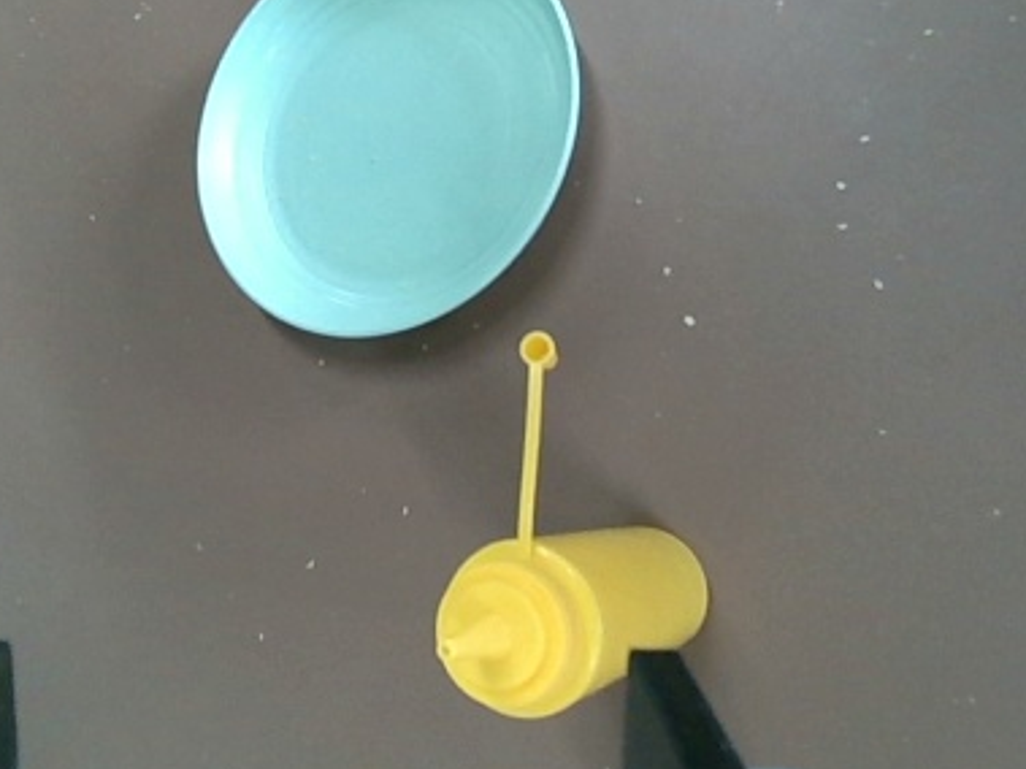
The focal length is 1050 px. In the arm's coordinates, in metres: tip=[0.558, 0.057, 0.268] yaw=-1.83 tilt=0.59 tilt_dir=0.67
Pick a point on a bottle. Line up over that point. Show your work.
Bottle: pixel (569, 621)
Where the gripper would land: (611, 605)
Offset right in the image ≈ -0.005 m
Offset up in the image ≈ -0.002 m
Image right, in the arm's axes = (cos(yaw), sin(yaw)) = (cos(-1.83), sin(-1.83)) = (-0.256, -0.967)
Image up, in the arm's axes = (-sin(yaw), cos(yaw)) = (0.967, -0.256)
Move = offset right × image right + offset up × image up = -0.005 × (-0.256, -0.967) + (-0.002) × (0.967, -0.256) = (-0.001, 0.005) m
Target = tip + move = (0.558, 0.057) + (-0.001, 0.005) = (0.557, 0.062) m
Length of the move = √((-0.001)² + 0.005²) = 0.005 m
Lined up before the move (within 0.02 m)? 0.005 < 0.02, so yes
